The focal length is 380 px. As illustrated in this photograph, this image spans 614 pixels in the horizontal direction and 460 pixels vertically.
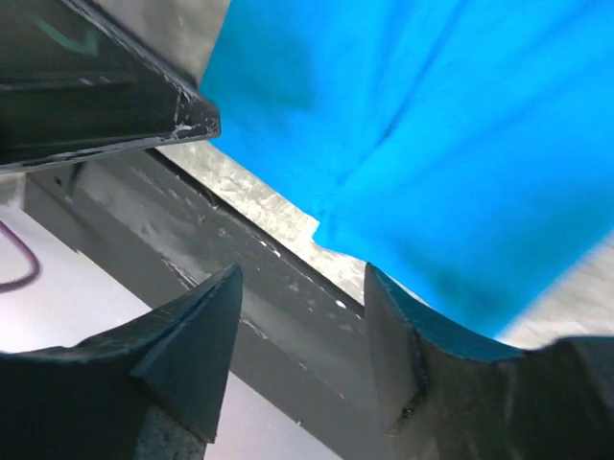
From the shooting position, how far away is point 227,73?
21.1cm

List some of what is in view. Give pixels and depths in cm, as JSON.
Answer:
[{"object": "blue cloth", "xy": [451, 134], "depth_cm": 18.1}]

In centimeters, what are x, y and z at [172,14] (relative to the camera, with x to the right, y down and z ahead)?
(-8.2, -12.3, 21.5)

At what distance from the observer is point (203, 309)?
0.100 meters

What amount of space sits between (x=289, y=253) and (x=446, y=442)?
18.6cm

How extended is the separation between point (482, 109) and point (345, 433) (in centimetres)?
23.7

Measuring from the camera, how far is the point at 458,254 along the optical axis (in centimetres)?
19.8

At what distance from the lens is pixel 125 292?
311 millimetres

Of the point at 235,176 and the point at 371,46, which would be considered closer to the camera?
the point at 371,46

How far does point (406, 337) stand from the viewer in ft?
0.263

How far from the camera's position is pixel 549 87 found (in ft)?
0.524

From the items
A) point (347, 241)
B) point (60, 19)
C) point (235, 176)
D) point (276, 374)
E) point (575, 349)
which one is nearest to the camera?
point (575, 349)

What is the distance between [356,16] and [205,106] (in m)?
0.087

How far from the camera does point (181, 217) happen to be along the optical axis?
0.263 meters

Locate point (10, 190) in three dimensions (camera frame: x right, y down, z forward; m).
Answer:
(-0.261, -0.032, 0.320)

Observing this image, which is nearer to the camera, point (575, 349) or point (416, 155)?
point (575, 349)

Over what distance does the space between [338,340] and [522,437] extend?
216 mm

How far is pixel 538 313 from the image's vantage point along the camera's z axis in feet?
0.650
